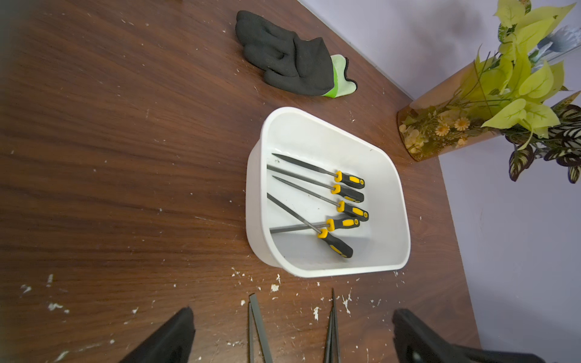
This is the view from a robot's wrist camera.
From the camera, how far is the surface at (142, 184)? No need to be exact.
=> 18 centimeters
What distance is there between the surface at (155, 343) and the surface at (528, 74)? No need to be exact.
=> 55 centimeters
For this image, determine the depth of the surface at (226, 26). No need to be exact.
=> 27 centimeters
The surface at (441, 239) or the surface at (421, 267): which one is farther away from the camera?
=> the surface at (441, 239)
Give the depth of the surface at (528, 74) relative to the camera. No need to be exact.
=> 33 centimeters
